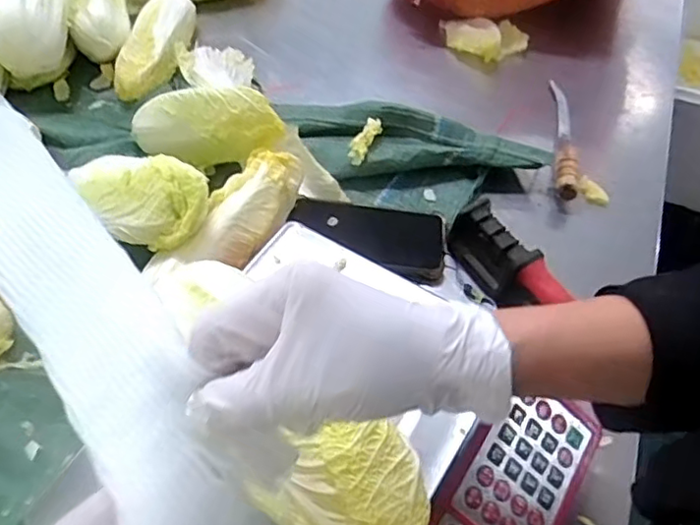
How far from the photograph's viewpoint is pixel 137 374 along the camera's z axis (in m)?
0.238

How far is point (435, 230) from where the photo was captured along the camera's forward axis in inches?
24.91

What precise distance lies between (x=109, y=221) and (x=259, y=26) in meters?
0.445

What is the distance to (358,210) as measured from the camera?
641mm

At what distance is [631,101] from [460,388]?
668 millimetres

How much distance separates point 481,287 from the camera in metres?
0.600

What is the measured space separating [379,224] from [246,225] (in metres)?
0.146

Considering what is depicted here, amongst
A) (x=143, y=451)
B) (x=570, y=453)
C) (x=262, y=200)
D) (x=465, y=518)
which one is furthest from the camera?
(x=262, y=200)

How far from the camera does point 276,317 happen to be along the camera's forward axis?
0.229 m

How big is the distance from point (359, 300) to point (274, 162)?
396 millimetres

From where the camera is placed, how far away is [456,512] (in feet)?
1.371

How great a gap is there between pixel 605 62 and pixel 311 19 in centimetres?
41.3

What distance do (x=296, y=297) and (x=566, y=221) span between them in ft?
1.651

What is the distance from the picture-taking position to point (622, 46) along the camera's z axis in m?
0.835

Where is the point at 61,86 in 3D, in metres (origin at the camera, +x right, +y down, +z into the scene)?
(-0.378, -0.231, 0.792)

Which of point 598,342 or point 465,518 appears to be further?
point 465,518

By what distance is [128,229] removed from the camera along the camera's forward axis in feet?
1.784

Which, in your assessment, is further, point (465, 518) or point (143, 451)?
point (465, 518)

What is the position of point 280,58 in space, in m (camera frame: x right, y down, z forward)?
(-0.096, -0.282, 0.835)

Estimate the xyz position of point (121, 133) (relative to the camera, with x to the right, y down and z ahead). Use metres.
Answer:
(-0.274, -0.155, 0.725)

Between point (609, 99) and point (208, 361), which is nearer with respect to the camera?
point (208, 361)

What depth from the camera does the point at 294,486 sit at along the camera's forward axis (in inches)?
13.70

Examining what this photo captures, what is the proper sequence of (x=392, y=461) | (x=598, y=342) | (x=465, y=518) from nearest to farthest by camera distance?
1. (x=598, y=342)
2. (x=392, y=461)
3. (x=465, y=518)
